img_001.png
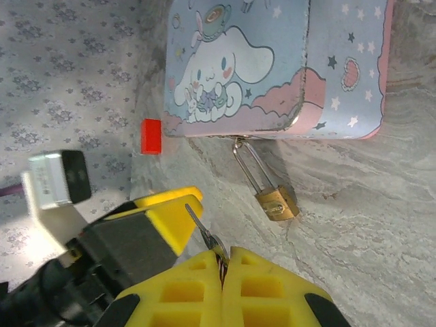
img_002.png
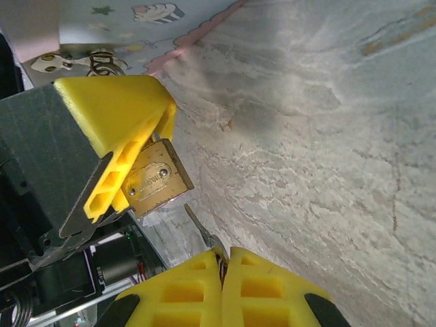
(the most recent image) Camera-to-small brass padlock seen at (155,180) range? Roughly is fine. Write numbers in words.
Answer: five inches
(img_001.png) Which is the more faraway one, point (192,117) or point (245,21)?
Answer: point (192,117)
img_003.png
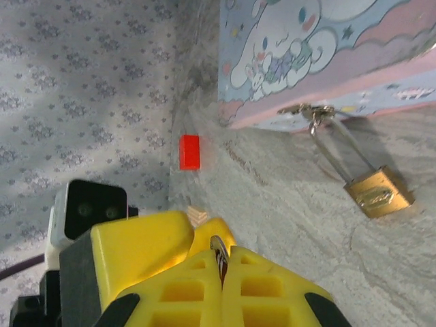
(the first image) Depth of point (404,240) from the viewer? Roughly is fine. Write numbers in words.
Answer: six inches
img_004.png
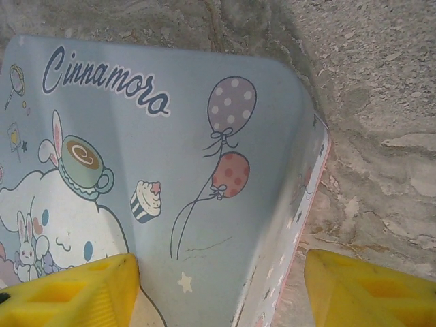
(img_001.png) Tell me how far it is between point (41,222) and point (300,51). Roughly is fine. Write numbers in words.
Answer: eight inches
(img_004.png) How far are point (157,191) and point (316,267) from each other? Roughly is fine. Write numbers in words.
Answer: two inches
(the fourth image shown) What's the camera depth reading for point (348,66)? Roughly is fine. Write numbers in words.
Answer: five inches
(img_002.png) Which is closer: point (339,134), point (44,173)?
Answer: point (339,134)
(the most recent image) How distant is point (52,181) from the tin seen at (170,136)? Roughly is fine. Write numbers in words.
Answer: three inches
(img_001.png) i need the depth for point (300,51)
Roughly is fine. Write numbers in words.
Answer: five inches
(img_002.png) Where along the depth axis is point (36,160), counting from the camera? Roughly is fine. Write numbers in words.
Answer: four inches
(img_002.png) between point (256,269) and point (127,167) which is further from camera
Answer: point (127,167)
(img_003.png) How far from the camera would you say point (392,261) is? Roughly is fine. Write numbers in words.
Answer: six inches
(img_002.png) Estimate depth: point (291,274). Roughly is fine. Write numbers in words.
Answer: three inches
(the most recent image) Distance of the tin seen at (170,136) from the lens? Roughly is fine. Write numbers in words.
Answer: four inches
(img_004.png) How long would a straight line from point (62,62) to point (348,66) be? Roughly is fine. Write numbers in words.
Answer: five inches
